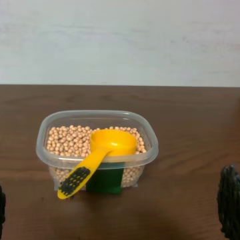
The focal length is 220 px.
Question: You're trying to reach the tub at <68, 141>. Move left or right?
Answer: Left.

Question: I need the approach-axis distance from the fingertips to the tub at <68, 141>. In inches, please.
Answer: Roughly 7.7 in.

